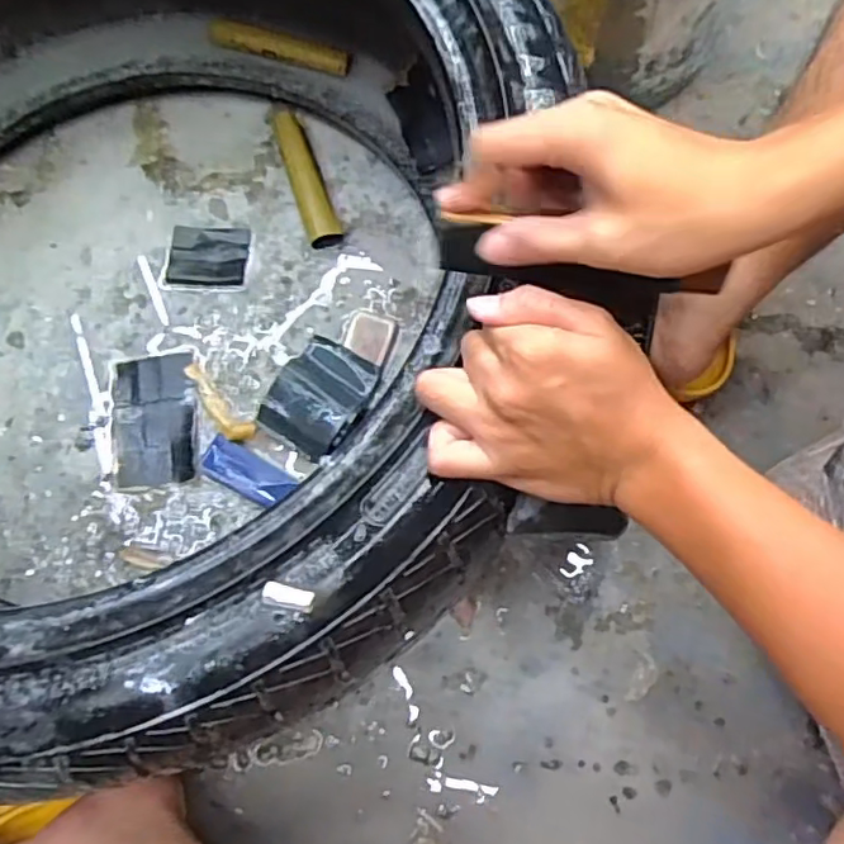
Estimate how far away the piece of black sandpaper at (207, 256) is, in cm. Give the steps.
Endpoints: (168, 256), (249, 256)
Actual size ≈ 7.5 cm
Size in pixels = 249 - 168 = 81 px
Focal length ≈ 730 px
Depth = focal length * actual size / size in pixels = 730 * 7.5 / 81 = 67.6 cm
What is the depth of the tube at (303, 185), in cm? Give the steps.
Endpoints: (274, 106), (330, 246)
Actual size ≈ 14.3 cm
Size in pixels = sqrt((330 - 274)^2 + (246 - 106)^2) = 151 px
Depth = focal length * actual size / size in pixels = 730 * 14.3 / 151 = 69.1 cm
